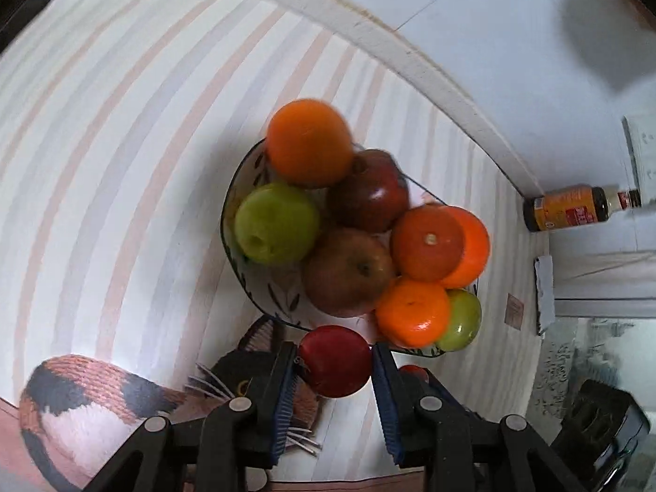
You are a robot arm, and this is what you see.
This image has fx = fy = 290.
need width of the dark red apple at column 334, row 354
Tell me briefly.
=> Probably around 29 mm.
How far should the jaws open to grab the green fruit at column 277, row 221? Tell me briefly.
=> Best guess: 51 mm.
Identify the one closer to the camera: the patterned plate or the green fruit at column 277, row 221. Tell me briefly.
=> That's the green fruit.
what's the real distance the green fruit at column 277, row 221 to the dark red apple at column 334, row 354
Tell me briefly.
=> Looks like 86 mm.
